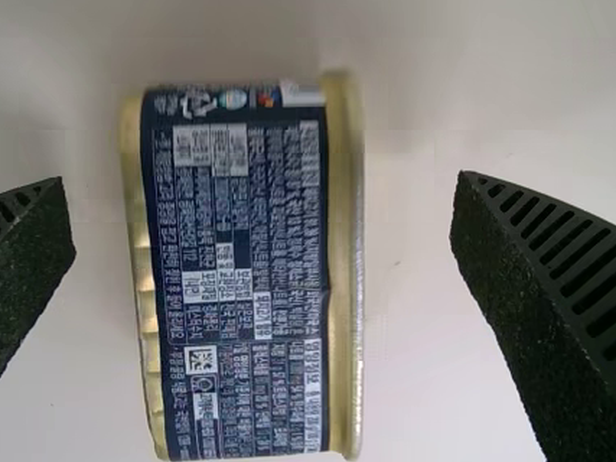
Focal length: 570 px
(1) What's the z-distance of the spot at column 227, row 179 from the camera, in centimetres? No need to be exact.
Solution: Roughly 12 centimetres.
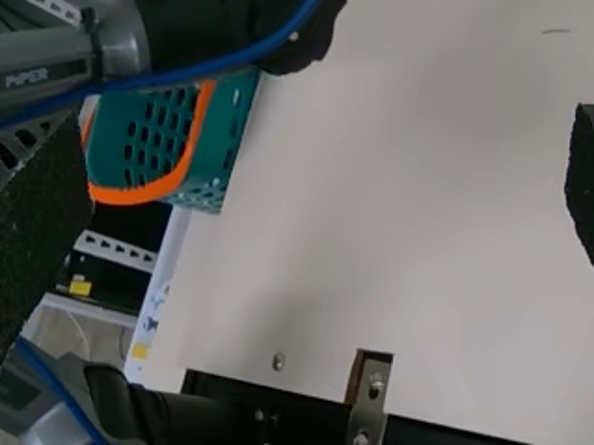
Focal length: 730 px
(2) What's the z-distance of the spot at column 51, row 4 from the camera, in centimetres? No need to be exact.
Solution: Roughly 131 centimetres.
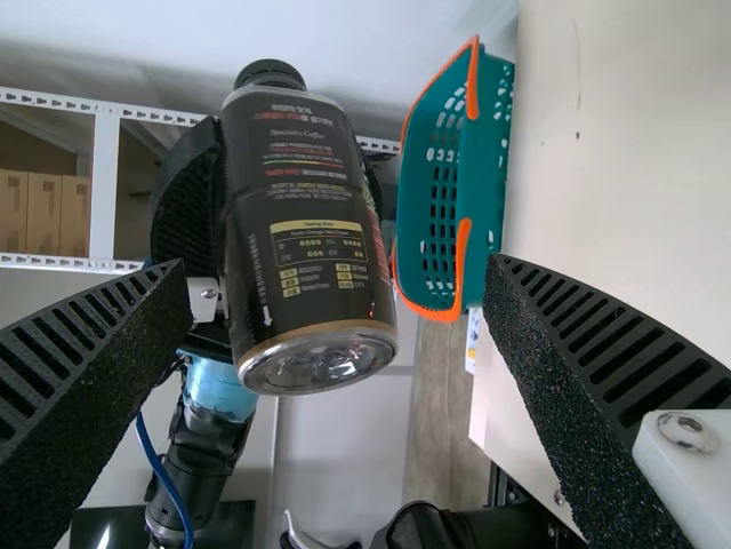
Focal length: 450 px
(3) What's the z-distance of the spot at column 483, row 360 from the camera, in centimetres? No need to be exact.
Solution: Roughly 61 centimetres.
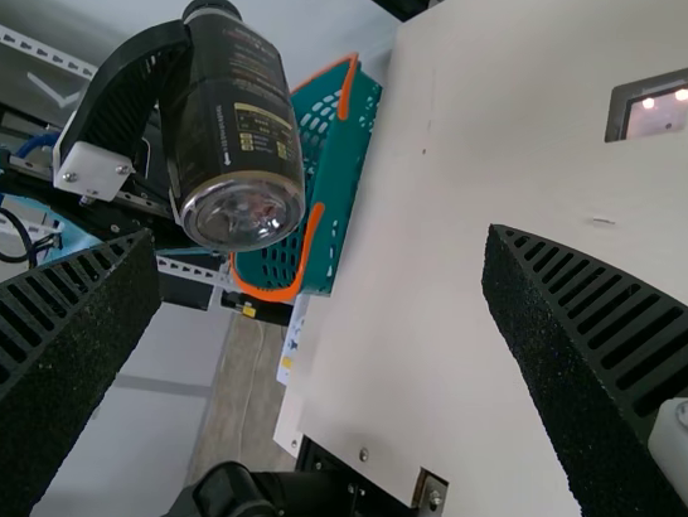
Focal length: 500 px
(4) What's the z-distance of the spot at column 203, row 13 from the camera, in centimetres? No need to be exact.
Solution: Roughly 27 centimetres.
